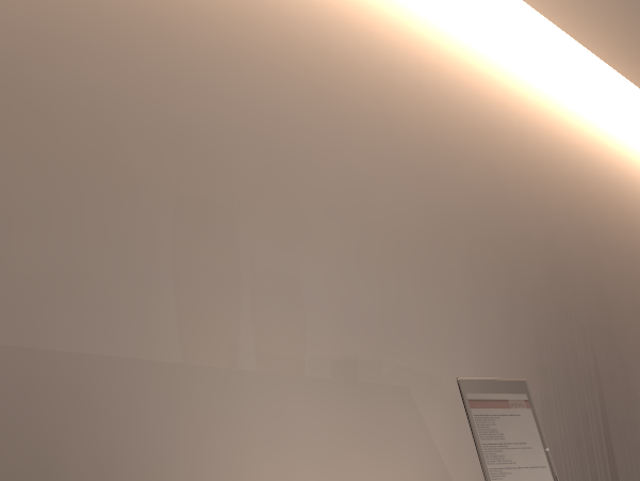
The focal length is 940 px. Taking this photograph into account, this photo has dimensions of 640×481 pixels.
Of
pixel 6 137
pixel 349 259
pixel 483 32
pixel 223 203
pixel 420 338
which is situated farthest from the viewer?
pixel 483 32

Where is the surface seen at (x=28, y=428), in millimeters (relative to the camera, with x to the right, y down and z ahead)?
(-433, 278, 1399)

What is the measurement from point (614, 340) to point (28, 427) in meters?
2.24

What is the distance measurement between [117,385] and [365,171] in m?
0.91

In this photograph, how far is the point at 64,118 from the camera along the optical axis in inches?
62.4

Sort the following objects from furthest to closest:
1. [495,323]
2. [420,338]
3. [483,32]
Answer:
[483,32] > [495,323] > [420,338]

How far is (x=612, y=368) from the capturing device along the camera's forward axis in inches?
121

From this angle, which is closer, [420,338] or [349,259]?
[349,259]

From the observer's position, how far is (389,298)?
86.0 inches

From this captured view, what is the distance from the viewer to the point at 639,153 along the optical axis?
3714 mm

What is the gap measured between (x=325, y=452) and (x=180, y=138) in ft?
2.25

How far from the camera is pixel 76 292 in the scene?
4.99 ft

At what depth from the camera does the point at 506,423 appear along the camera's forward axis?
177 cm

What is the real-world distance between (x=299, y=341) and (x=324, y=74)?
2.14ft

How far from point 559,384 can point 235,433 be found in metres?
1.34

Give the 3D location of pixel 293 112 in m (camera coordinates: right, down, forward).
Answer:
(-0.06, -0.28, 2.06)

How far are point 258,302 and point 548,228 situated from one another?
54.1 inches

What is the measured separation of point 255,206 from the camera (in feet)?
6.23

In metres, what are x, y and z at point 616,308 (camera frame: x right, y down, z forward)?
(1.01, 0.23, 3.20)

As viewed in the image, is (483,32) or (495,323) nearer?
(495,323)

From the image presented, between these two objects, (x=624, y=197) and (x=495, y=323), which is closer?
(x=495, y=323)

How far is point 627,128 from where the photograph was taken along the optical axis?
3.67 m

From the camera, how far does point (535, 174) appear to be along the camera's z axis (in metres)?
2.94
